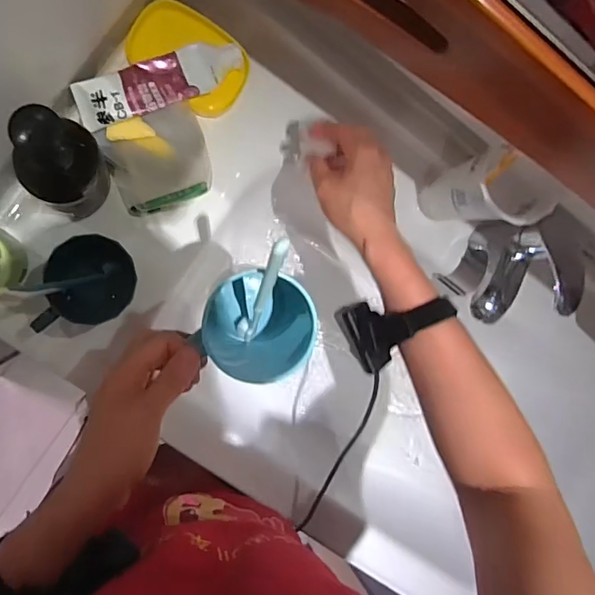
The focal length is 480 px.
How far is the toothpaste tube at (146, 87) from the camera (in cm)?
52.6
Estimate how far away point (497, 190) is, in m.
0.51
